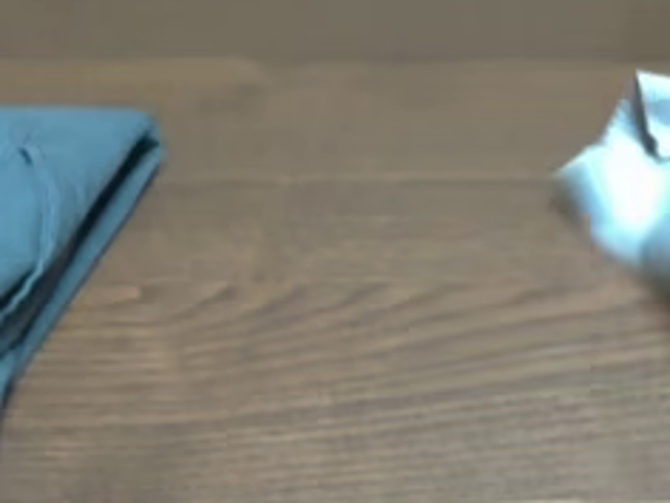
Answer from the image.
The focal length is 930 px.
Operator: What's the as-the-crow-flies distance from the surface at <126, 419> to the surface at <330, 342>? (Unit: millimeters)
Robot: around 83 mm
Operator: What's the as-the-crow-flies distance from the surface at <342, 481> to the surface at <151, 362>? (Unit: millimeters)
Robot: around 96 mm
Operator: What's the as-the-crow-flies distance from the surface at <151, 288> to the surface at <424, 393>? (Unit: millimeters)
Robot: around 131 mm
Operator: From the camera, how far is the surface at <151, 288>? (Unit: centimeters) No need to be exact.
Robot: around 41 cm
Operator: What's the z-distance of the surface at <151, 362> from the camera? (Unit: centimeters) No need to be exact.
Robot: around 37 cm
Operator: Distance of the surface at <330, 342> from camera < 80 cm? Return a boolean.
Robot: true
